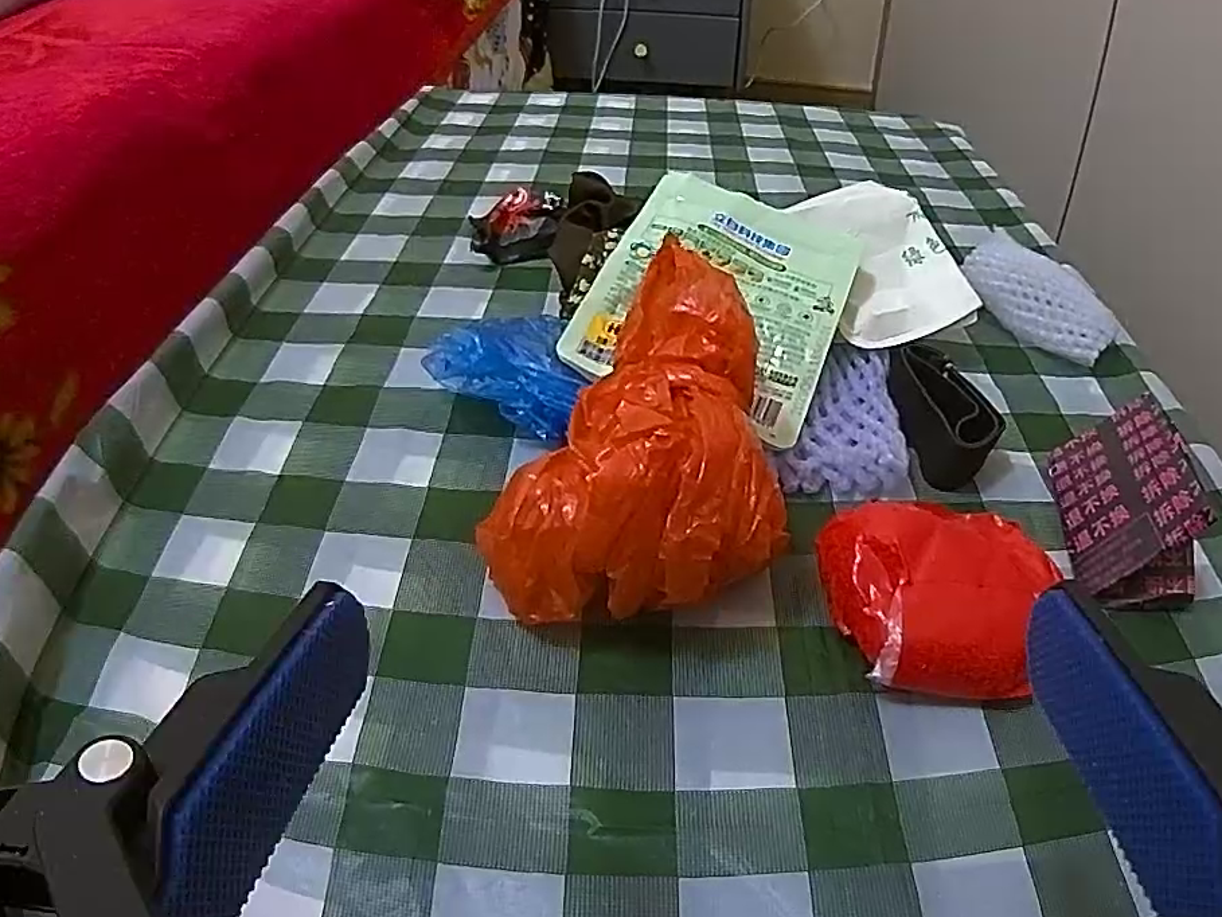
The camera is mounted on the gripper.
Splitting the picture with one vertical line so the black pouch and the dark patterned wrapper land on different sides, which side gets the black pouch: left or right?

left

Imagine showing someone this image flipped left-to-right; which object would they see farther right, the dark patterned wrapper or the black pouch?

the black pouch

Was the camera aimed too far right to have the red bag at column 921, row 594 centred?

no

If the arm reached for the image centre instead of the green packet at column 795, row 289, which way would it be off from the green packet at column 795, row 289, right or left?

left

